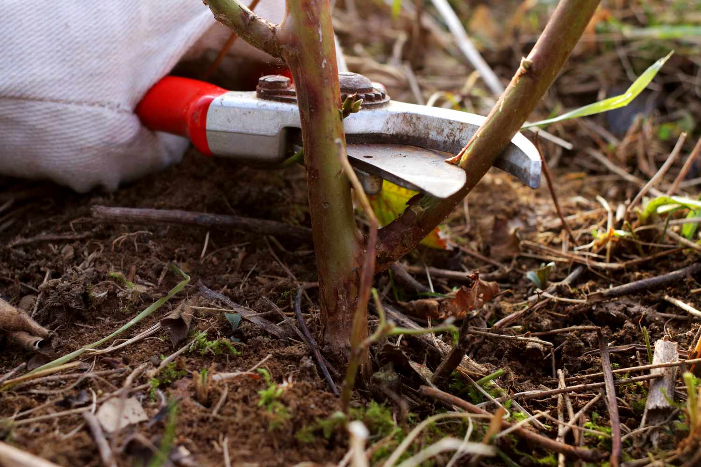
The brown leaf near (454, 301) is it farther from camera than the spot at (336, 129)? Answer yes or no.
yes

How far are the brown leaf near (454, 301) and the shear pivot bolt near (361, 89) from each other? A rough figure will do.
roughly 3 inches

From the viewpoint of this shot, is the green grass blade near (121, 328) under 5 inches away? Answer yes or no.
no

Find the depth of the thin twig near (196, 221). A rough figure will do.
roughly 12 inches

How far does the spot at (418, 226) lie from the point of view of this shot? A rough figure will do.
roughly 10 inches

